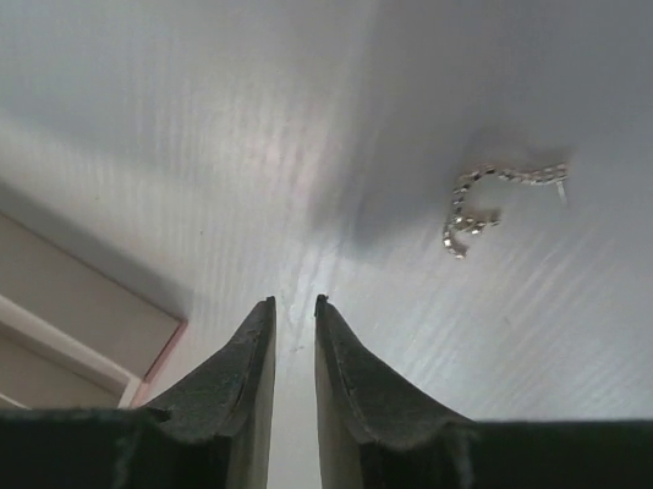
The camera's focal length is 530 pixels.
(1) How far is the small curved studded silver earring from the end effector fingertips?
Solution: 5.2cm
